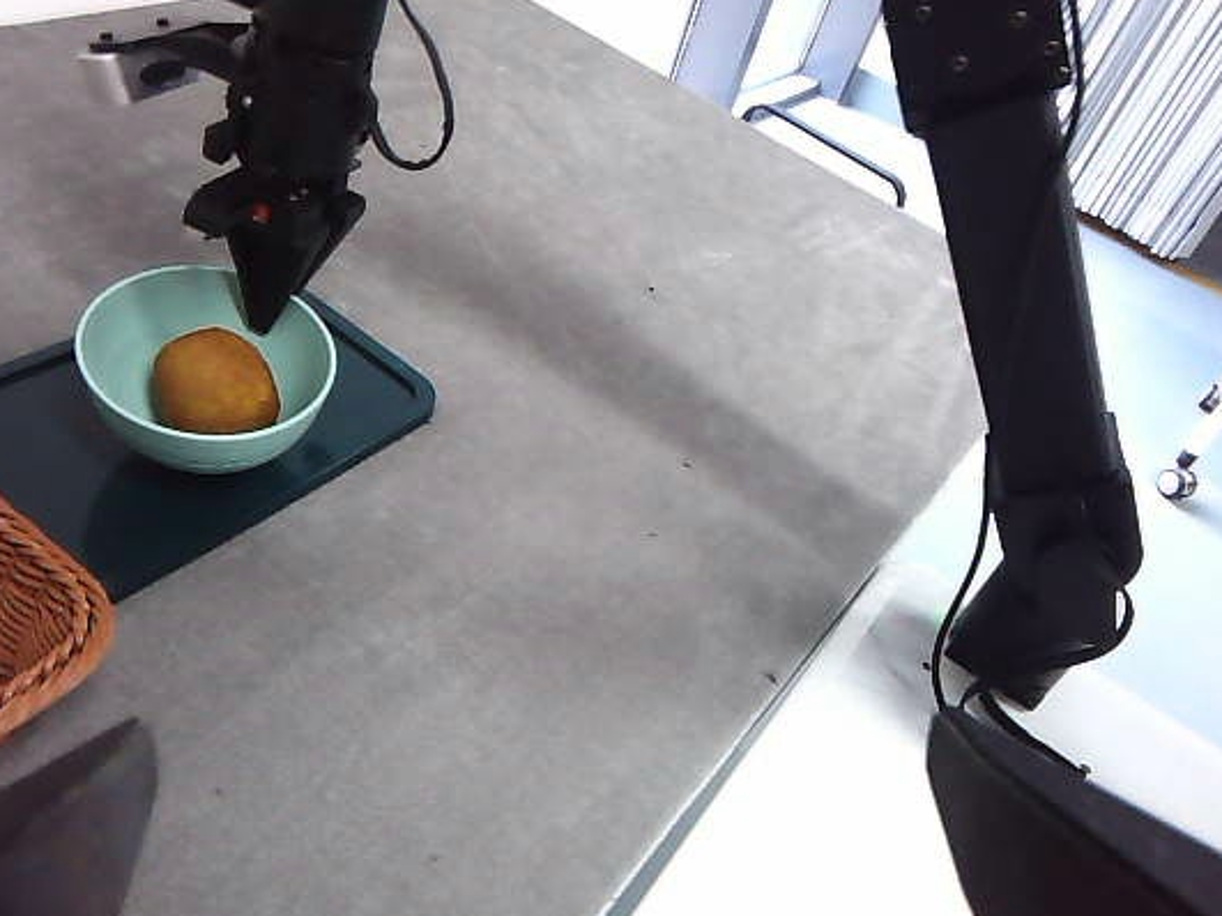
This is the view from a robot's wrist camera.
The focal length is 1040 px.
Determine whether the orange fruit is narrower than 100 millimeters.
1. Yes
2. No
1
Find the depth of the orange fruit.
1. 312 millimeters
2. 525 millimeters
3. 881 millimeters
2
